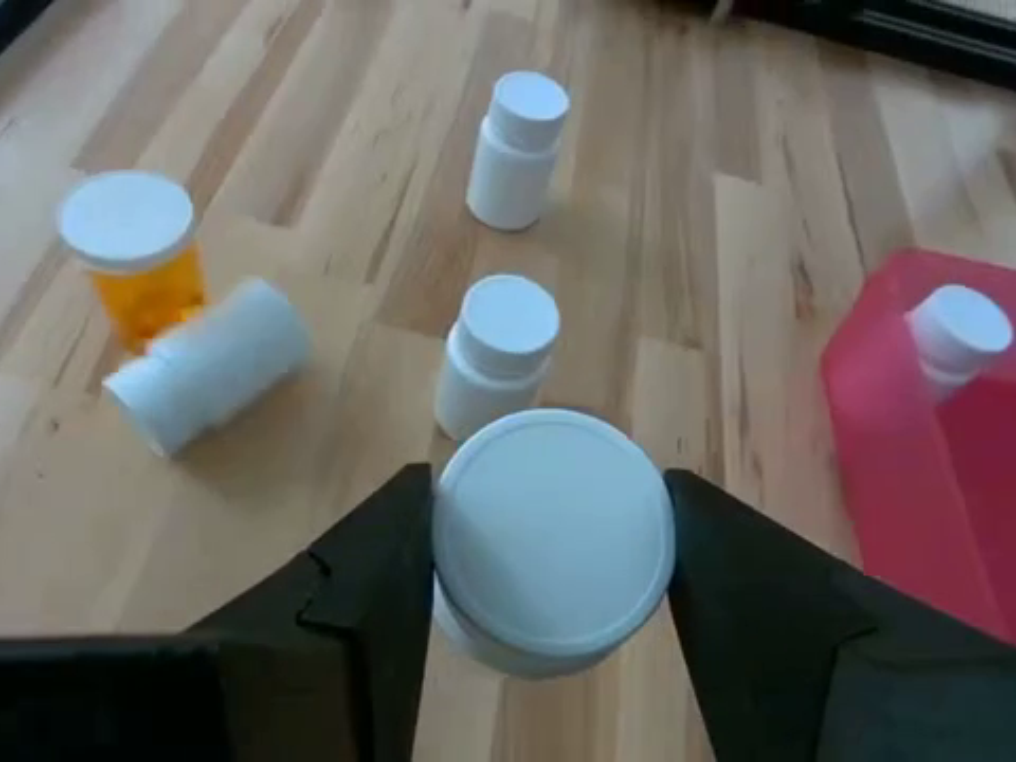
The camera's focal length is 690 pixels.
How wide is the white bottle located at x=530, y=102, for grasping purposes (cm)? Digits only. 3.8
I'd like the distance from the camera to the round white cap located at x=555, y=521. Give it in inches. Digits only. 3.8
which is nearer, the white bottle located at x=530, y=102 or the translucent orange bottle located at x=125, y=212 translucent orange bottle
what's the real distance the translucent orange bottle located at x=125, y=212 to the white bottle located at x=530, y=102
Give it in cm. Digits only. 17.7
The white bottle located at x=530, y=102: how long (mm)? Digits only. 77
